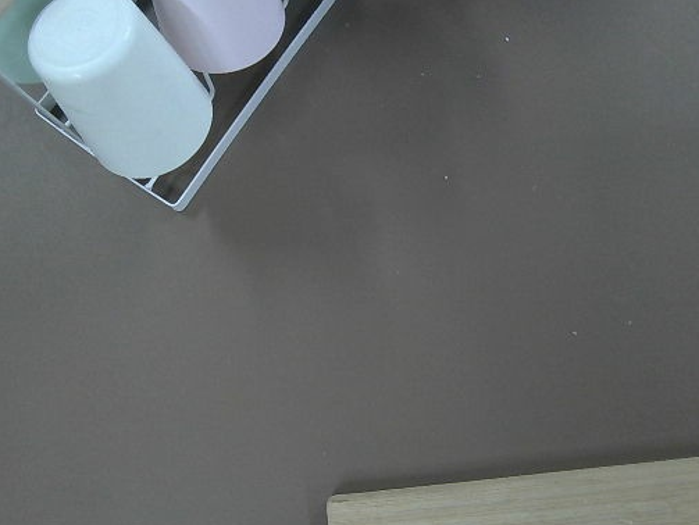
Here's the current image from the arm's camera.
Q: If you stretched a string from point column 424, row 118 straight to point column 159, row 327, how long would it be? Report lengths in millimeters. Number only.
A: 235
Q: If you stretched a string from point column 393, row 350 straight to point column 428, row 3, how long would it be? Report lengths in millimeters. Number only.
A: 253
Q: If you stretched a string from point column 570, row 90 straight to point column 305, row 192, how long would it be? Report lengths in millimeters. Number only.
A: 198
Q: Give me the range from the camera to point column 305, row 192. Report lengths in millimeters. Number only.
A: 453
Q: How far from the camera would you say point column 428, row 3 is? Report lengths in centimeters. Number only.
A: 47.4
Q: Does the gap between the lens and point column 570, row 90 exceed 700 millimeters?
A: No
